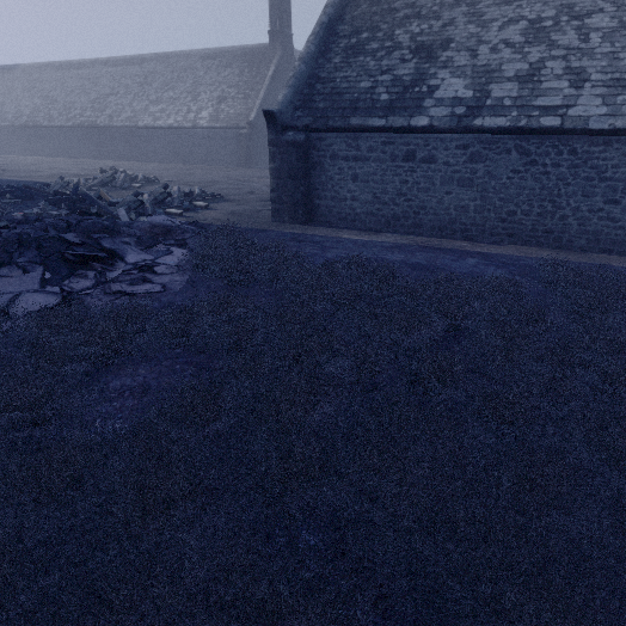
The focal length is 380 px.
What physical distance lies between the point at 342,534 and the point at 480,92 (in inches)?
439

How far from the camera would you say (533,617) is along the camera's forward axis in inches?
76.7

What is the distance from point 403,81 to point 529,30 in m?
3.45

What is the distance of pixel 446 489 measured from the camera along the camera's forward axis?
9.08 feet

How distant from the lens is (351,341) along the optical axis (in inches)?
202

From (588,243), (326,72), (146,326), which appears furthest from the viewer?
(326,72)

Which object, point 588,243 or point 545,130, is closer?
point 545,130

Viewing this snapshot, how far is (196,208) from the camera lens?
15076mm

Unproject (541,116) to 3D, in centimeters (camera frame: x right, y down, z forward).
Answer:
(547, -468, 920)

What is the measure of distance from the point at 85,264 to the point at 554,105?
1133 centimetres

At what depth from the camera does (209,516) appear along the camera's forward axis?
2.71m

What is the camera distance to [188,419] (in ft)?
12.4

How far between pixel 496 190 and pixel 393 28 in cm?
626

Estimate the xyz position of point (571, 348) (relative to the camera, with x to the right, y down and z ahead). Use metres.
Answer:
(3.21, 0.44, 4.68)

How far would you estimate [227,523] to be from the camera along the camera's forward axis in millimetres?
2540

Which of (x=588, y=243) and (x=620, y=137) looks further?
(x=588, y=243)

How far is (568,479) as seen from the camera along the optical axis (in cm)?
292

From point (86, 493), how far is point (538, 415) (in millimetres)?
4152

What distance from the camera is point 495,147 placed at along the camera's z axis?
979 cm

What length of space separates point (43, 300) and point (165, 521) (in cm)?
537

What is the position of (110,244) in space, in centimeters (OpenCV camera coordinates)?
(-450, -151, 865)

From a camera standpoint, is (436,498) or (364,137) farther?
(364,137)

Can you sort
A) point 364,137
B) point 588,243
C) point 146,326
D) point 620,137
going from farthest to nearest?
1. point 364,137
2. point 588,243
3. point 620,137
4. point 146,326
